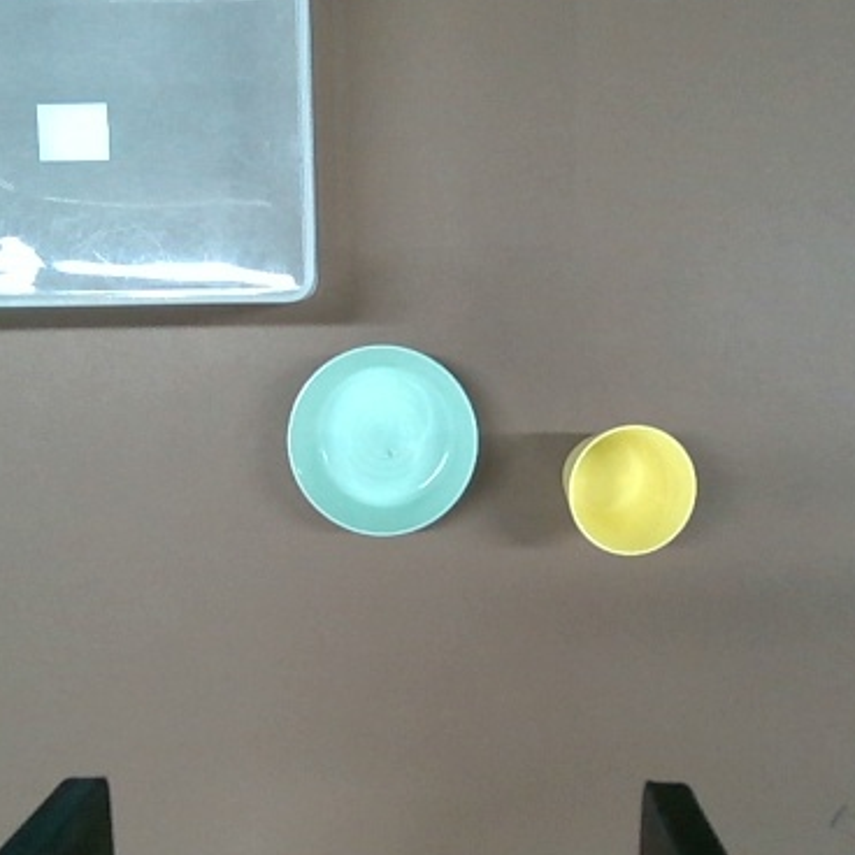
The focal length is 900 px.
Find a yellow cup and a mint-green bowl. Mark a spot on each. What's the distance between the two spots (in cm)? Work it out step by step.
Yellow cup: pixel (628, 479), depth ≈ 58.7 cm
Mint-green bowl: pixel (382, 437), depth ≈ 60.6 cm
Offset in the image plane ≈ 16.4 cm
Depth offset = 60.6 − 58.7 = 1.9 cm
Straight-line distance = √(offset in the image plane² + depth offset²) = √(16.4² + 1.9²) = 16.5 cm
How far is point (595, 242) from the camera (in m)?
0.59
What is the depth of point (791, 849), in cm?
64.9
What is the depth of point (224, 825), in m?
0.64
